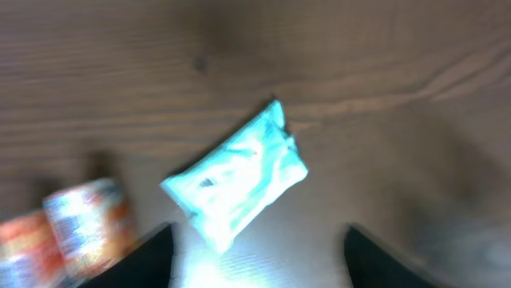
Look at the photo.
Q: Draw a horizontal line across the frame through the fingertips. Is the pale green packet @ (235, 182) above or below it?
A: above
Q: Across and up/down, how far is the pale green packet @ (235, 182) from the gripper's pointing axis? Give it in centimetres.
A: left by 2.0 cm, then down by 6.7 cm
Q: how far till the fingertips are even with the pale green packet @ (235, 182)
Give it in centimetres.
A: approximately 13.1 cm
